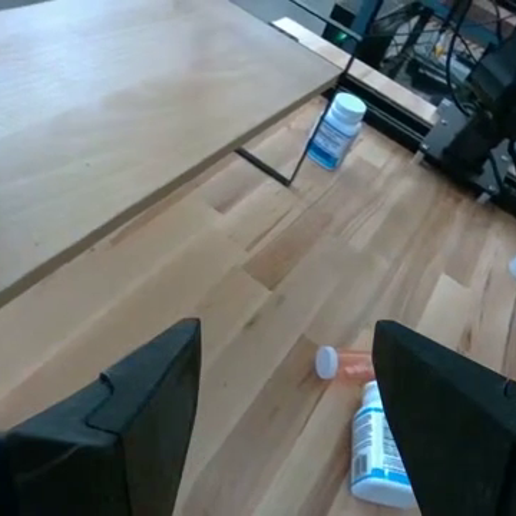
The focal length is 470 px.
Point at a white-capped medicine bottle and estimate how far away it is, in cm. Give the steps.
Location: (341, 126)
Edges: (320, 163), (356, 98)
Size in the image = √((356 - 320)² + (163 - 98)²) = 74 px
True size ≈ 8.7 cm
Depth = focal length × true size / size in the image = 470 × 8.7 / 74 = 55.3 cm
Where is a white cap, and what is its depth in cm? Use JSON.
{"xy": [326, 357], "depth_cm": 38.3}
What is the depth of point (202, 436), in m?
0.330
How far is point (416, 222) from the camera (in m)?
0.573
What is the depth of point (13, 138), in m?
0.253
